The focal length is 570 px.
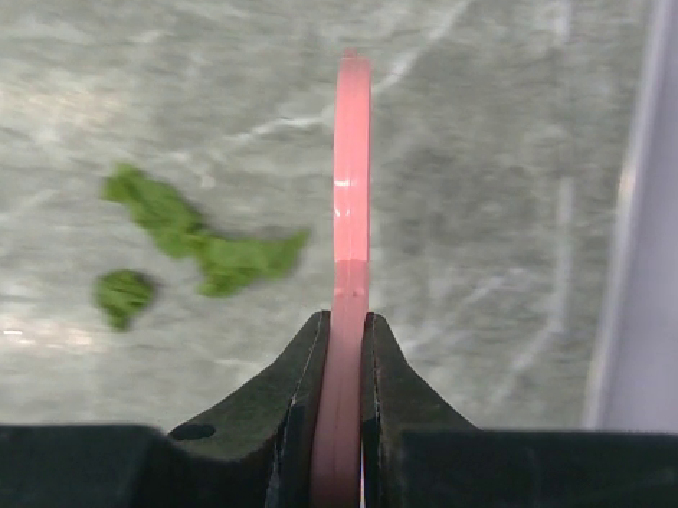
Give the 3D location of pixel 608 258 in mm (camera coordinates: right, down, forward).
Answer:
(178, 3, 365)

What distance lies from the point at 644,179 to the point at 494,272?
0.12 m

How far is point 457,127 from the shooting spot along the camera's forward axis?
0.34 metres

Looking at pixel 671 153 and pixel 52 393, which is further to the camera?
pixel 671 153

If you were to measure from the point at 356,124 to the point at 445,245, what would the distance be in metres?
0.21

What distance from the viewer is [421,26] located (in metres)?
0.33

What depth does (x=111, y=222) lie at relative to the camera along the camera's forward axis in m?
0.33

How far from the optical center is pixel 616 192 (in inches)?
14.18

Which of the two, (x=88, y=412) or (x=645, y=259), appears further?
(x=645, y=259)

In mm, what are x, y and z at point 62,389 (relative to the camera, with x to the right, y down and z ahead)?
(-159, 78, 332)

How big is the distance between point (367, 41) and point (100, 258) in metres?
0.20

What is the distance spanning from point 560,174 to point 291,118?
0.17 m

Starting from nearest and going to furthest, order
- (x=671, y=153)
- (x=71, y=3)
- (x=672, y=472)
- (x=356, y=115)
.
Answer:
1. (x=672, y=472)
2. (x=356, y=115)
3. (x=71, y=3)
4. (x=671, y=153)

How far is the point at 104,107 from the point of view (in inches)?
12.49

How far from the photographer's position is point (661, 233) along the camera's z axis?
0.36m

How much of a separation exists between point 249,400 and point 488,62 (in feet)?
1.01

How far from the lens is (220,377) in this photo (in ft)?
1.12

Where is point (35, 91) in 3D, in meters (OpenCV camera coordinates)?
(-0.164, -0.088, 0.312)

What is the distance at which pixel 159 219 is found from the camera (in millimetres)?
327

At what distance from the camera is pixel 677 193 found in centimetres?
35.8

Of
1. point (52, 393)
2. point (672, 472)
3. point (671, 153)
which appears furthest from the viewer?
point (671, 153)

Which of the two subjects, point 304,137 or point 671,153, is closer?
point 304,137

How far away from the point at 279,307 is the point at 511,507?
31.6 centimetres
